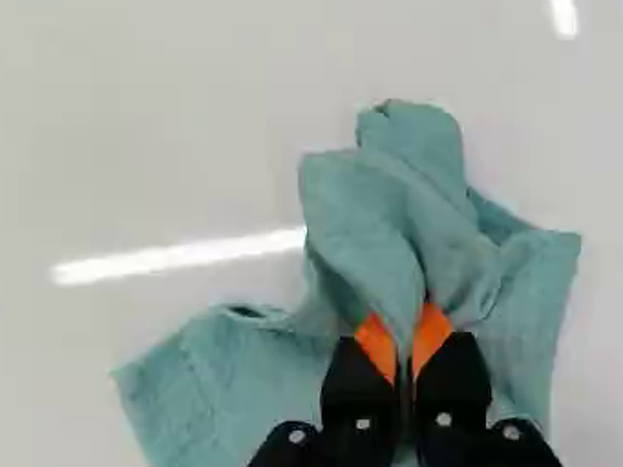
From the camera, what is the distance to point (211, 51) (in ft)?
0.830

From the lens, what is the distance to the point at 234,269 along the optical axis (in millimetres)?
229

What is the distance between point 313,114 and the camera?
0.774ft

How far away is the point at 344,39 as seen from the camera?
240 millimetres

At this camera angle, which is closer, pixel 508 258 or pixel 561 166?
pixel 508 258

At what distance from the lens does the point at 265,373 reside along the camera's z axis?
206 mm

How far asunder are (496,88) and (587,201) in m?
0.076

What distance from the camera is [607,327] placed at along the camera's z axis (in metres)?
0.187

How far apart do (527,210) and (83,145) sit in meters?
0.234

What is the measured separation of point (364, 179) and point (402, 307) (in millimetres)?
61

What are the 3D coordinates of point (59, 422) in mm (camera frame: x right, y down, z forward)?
(-118, 91, 232)

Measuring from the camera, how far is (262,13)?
0.251m

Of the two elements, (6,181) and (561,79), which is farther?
(6,181)

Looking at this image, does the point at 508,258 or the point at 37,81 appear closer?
the point at 508,258

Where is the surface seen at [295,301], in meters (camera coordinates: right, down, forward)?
(-0.007, 0.034, 0.219)

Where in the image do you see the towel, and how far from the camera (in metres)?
(256, 396), 0.205 metres

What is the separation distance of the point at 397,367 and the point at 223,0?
8.63 inches

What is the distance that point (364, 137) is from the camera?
0.704 feet
